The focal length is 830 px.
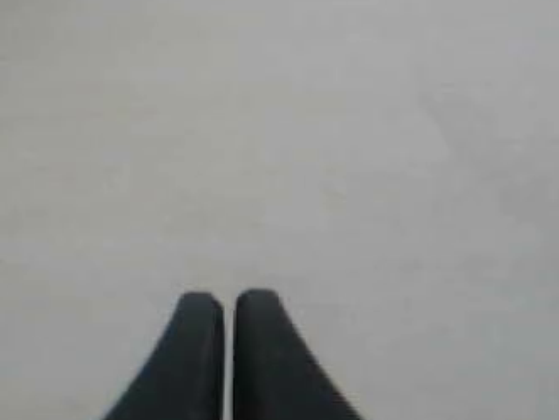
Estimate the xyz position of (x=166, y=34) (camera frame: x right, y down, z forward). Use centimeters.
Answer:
(-7.4, -11.5, 53.6)

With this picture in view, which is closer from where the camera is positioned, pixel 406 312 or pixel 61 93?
pixel 406 312

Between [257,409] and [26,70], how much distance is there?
456 millimetres

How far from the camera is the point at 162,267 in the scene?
37.3 centimetres

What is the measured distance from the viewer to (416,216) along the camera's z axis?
0.396 m

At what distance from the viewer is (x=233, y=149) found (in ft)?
1.441

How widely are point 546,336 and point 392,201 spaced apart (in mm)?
96

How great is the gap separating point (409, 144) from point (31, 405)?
0.229 metres

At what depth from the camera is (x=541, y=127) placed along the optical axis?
44.9 centimetres

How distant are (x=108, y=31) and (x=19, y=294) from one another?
0.236 m

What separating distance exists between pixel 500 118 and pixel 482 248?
106 mm

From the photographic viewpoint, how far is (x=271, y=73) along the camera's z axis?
1.626 ft

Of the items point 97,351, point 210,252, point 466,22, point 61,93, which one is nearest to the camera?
point 97,351

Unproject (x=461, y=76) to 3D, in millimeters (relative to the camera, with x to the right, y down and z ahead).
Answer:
(107, -78, 490)

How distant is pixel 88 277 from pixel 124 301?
23 mm

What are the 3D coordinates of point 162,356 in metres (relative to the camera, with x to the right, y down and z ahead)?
(-0.013, 0.017, 0.096)

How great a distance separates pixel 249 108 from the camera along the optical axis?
18.42 inches

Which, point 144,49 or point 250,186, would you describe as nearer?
point 250,186

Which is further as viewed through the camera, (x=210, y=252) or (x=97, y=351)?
(x=210, y=252)

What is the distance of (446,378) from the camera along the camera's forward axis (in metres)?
0.327

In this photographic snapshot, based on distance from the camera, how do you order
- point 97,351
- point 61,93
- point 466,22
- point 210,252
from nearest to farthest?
point 97,351, point 210,252, point 61,93, point 466,22

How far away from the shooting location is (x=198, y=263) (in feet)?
1.229

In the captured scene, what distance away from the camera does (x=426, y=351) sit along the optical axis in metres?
0.337
